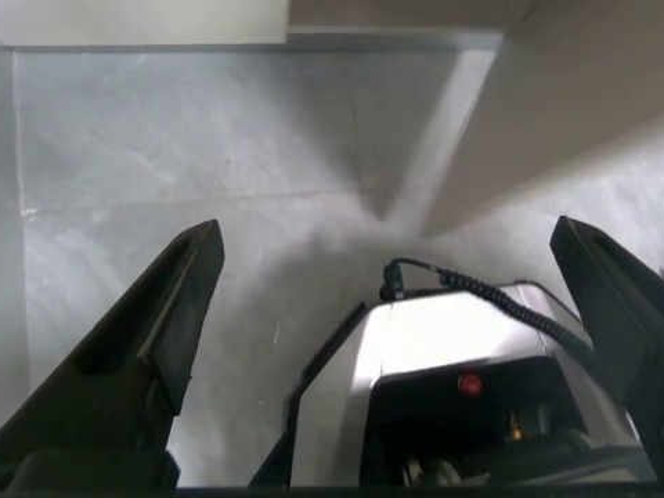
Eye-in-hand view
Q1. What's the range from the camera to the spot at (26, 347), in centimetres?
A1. The camera is 71.2 cm from the spot at (26, 347).

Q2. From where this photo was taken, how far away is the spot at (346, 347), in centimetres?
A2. Somewhere near 54.6 cm.

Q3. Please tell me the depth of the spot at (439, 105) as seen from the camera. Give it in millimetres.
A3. Estimated at 872 mm.

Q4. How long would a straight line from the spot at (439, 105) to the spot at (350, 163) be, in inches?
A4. Straight line: 8.5 in.

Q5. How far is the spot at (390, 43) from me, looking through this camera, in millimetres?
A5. It's about 842 mm away.

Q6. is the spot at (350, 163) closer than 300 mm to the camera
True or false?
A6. False.

